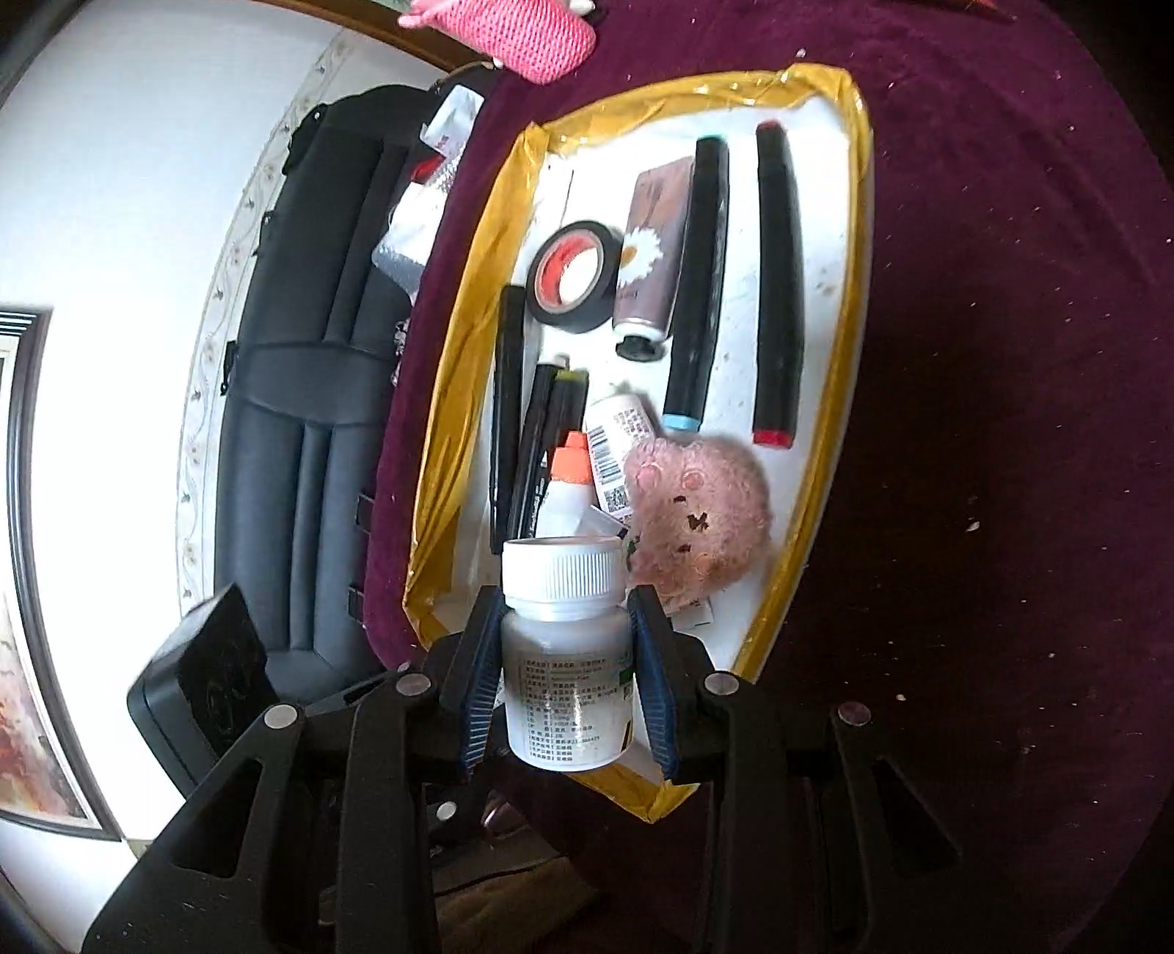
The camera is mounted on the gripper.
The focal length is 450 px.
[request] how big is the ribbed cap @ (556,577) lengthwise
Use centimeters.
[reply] 2.9 cm
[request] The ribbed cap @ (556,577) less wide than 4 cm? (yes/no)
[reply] Yes
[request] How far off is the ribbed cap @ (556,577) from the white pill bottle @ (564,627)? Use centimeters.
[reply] 1.1 cm
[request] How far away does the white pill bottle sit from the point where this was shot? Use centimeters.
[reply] 9.7 cm
